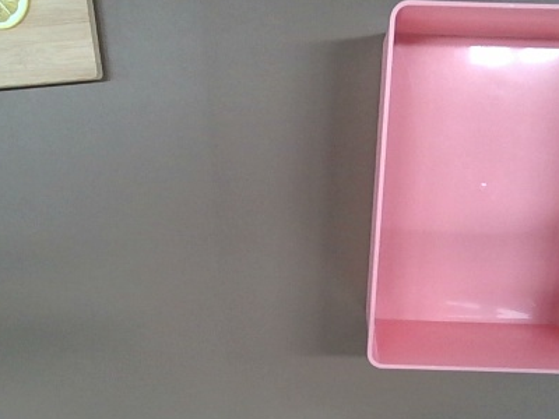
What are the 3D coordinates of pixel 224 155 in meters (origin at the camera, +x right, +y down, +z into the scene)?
(-0.057, -0.055, 0.569)

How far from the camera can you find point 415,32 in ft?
1.717

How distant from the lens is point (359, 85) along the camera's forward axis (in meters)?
0.550

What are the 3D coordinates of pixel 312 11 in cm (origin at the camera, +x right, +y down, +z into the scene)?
(3.2, -19.1, 54.0)

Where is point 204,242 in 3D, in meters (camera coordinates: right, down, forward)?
(-0.080, 0.036, 0.586)

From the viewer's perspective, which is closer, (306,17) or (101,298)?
(306,17)

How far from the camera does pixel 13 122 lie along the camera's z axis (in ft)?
1.875

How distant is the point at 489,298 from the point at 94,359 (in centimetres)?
45.2

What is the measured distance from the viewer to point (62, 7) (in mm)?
538

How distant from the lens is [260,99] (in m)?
0.557

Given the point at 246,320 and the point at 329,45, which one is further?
the point at 246,320

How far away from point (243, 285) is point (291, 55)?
0.807 ft

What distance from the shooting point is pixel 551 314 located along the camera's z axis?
0.581 meters

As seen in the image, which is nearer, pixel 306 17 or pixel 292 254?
pixel 306 17

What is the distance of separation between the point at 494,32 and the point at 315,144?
198mm

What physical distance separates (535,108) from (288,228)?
0.278 meters

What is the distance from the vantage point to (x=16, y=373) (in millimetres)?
622

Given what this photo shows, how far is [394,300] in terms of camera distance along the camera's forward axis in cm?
58.7

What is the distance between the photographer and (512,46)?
535 mm

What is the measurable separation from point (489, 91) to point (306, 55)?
186 mm

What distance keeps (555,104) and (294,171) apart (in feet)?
0.887
